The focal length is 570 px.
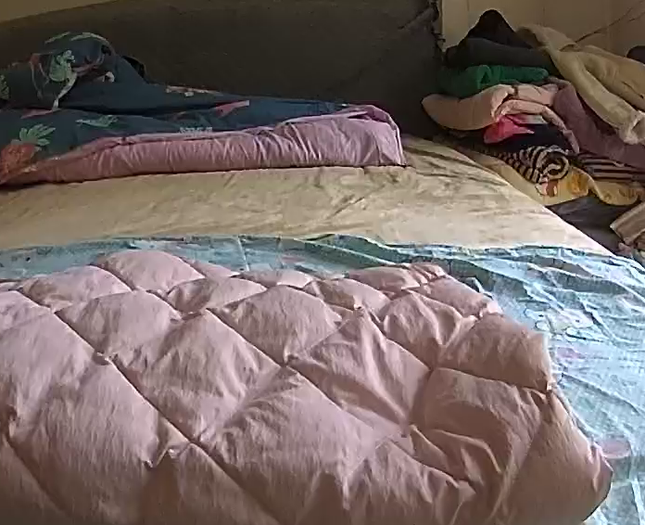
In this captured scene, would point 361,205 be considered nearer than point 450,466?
No

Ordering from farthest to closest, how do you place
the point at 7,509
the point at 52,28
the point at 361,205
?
the point at 52,28 → the point at 361,205 → the point at 7,509

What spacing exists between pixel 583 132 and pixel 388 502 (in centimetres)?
183.5

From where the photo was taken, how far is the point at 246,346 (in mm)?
315

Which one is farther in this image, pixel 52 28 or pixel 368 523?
pixel 52 28

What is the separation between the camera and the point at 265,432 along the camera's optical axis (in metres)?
0.26

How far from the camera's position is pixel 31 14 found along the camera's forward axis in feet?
7.03

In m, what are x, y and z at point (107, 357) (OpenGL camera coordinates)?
(-0.116, -0.050, -0.288)

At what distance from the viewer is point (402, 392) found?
0.31m

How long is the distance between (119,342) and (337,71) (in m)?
2.03

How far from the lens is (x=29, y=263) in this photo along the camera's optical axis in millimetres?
747

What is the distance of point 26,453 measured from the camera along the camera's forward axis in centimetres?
23.3

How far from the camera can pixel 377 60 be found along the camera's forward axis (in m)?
2.17

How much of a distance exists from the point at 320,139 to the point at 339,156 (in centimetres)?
7.0

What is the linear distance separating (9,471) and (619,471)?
391 mm

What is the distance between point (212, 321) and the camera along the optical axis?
0.33m

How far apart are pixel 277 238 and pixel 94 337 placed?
1.716ft

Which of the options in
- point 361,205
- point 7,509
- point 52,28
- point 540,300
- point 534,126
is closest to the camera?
point 7,509

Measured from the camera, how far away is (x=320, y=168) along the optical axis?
144.4cm

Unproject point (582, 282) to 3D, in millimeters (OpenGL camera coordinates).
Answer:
(349, -10, -707)

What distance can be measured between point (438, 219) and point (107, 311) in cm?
77.1

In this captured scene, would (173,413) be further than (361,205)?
No

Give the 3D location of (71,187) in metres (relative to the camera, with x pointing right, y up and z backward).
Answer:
(-0.625, 0.210, -1.356)
